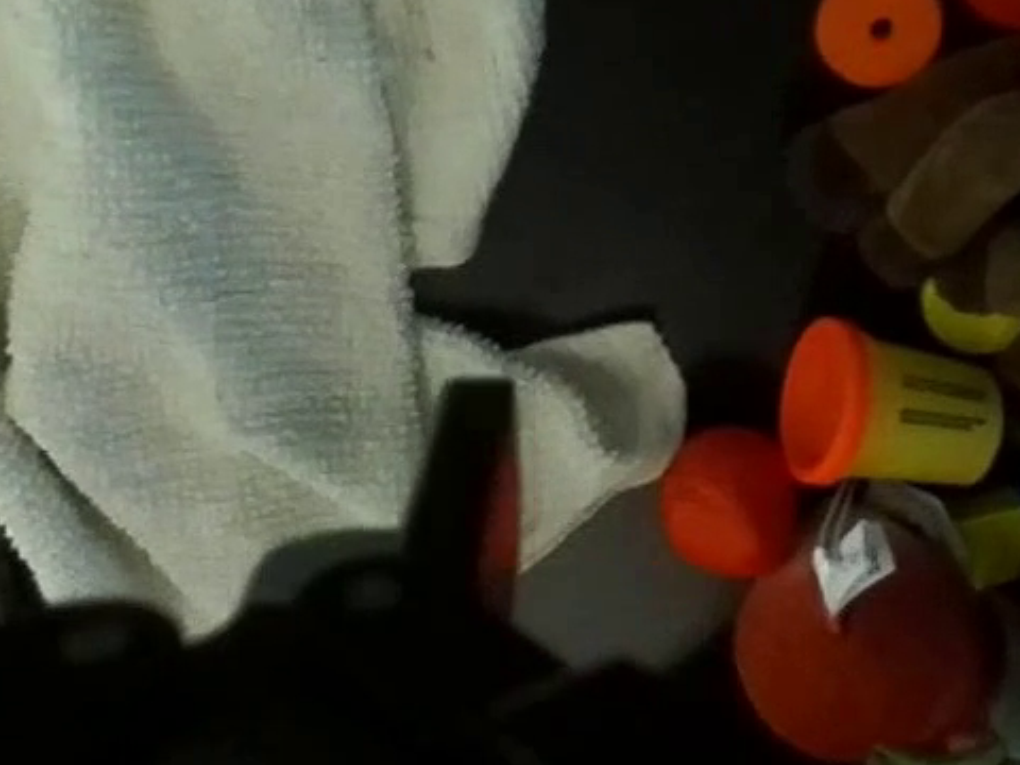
For the yellow tub seen at (910, 411) to reach the red ball, which vertical direction in the image does it need to move?
(a) down (b) up
(a) down
Is the yellow tub seen at (910, 411) too big across to fit between gripper fingers set to 7 centimeters?
(a) Yes (b) No
(b) No
Which way sideways should the yellow tub seen at (910, 411) move so that it sits halfway across the photo horizontally?
(a) left (b) right
(a) left
